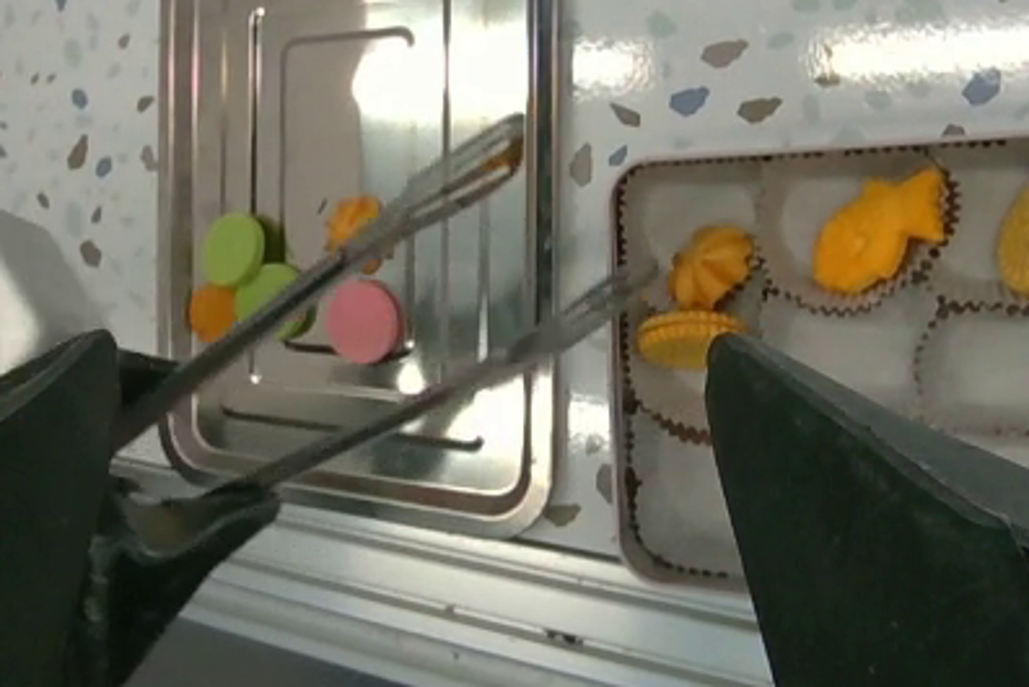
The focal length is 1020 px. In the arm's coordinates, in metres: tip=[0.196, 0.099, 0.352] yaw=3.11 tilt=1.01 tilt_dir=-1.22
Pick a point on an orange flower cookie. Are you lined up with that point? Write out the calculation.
Orange flower cookie: pixel (714, 263)
Where the gripper would land if it went straight down: (803, 293)
Offset right in the image ~ -0.034 m
Offset up in the image ~ 0.013 m
Image right, in the arm's axes = (cos(yaw), sin(yaw)) = (cos(3.11), sin(3.11)) = (-1.000, 0.032)
Image up, in the arm's axes = (-sin(yaw), cos(yaw)) = (-0.032, -1.000)
Move = offset right * image right + offset up * image up = -0.034 * (-1.000, 0.032) + 0.013 * (-0.032, -1.000) = (0.034, -0.014) m
New position = tip + move = (0.196, 0.099) + (0.034, -0.014) = (0.230, 0.085) m
Distance to move = sqrt(0.034**2 + (-0.014)**2) = 0.037 m
Lined up (within 0.02 m)? 0.037 >= 0.02, so no
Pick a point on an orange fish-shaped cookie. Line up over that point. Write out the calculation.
Orange fish-shaped cookie: pixel (861, 244)
Where the gripper would land if it went straight down: (803, 293)
Offset right in the image ~ 0.023 m
Offset up in the image ~ 0.020 m
Image right, in the arm's axes = (cos(yaw), sin(yaw)) = (cos(3.11), sin(3.11)) = (-1.000, 0.032)
Image up, in the arm's axes = (-sin(yaw), cos(yaw)) = (-0.032, -1.000)
Move = offset right * image right + offset up * image up = 0.023 * (-1.000, 0.032) + 0.020 * (-0.032, -1.000) = (-0.024, -0.019) m
New position = tip + move = (0.196, 0.099) + (-0.024, -0.019) = (0.172, 0.080) m
Distance to move = sqrt((-0.024)**2 + (-0.019)**2) = 0.031 m
Lined up to begin with (within 0.02 m)? 0.031 >= 0.02, so no
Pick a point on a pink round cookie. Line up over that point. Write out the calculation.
Pink round cookie: pixel (361, 320)
Where the gripper would land if it went straight down: (803, 293)
Offset right in the image ~ -0.232 m
Offset up in the image ~ -0.018 m
Image right, in the arm's axes = (cos(yaw), sin(yaw)) = (cos(3.11), sin(3.11)) = (-1.000, 0.032)
Image up, in the arm's axes = (-sin(yaw), cos(yaw)) = (-0.032, -1.000)
Move = offset right * image right + offset up * image up = -0.232 * (-1.000, 0.032) + (-0.018) * (-0.032, -1.000) = (0.233, 0.011) m
New position = tip + move = (0.196, 0.099) + (0.233, 0.011) = (0.429, 0.110) m
Distance to move = sqrt(0.233**2 + 0.011**2) = 0.233 m
Lined up to begin with (within 0.02 m)? 0.233 >= 0.02, so no
